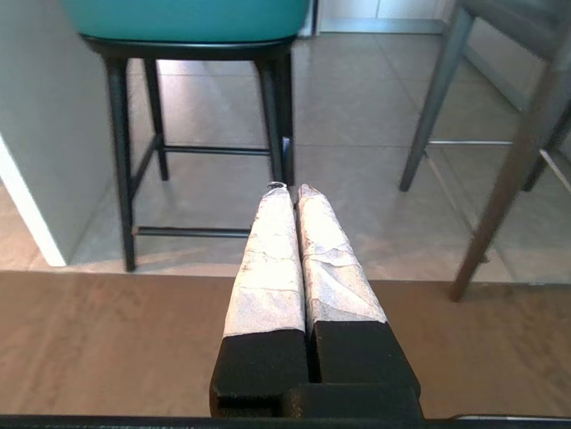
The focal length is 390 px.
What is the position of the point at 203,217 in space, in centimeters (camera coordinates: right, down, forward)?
(-23.5, 1.0, 110.1)

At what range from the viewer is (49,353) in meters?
0.78

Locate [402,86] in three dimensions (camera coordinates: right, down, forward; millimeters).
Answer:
(530, -581, 1809)

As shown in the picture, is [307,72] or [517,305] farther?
[307,72]

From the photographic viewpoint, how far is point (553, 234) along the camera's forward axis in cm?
111.7

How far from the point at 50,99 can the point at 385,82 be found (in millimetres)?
1443

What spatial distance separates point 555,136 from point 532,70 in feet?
1.71

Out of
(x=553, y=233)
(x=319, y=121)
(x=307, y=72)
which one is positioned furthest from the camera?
(x=307, y=72)

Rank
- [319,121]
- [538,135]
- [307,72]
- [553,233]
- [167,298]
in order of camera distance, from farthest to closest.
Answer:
[307,72]
[319,121]
[553,233]
[167,298]
[538,135]

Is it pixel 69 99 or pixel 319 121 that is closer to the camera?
pixel 69 99

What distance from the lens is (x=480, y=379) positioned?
2.617ft

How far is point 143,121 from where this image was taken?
149.2cm

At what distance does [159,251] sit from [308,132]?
0.76m

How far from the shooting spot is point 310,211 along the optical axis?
120 mm

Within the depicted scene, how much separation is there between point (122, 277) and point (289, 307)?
37.13 inches

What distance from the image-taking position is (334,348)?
0.08 m

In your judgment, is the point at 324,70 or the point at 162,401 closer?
the point at 162,401

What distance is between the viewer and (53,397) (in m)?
0.71

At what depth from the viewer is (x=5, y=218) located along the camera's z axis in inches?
41.60

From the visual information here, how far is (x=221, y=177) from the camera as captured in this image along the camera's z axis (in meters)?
1.25

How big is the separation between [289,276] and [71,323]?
904mm

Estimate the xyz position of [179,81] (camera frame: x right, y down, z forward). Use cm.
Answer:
(-49.2, -62.0, 178.3)

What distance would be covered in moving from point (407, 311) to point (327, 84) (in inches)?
47.70
